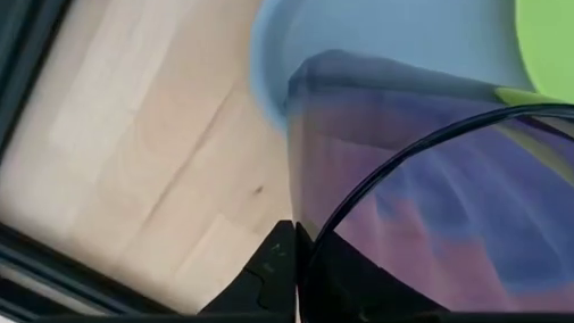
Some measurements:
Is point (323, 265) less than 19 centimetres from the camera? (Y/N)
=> Y
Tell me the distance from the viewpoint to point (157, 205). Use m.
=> 0.29 metres
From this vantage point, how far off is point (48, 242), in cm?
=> 30 centimetres
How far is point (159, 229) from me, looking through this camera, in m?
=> 0.30 metres
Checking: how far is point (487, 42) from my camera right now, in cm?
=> 25 centimetres
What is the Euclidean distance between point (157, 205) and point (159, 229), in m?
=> 0.02 metres
